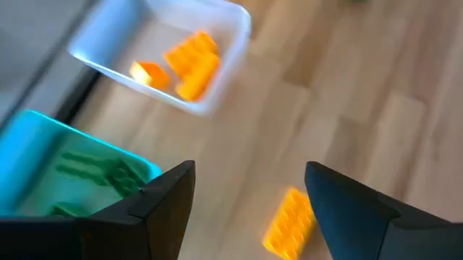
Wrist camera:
the yellow studded plastic brick at (x=293, y=222) relative to the jaws, all three axes please
I need it in centimetres.
Answer:
5 cm right, 11 cm down and 9 cm forward, gripper frame.
From fingertips to the teal bin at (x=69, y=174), what's the distance? I need it in centimetres.
Answer:
About 29 cm from the teal bin.
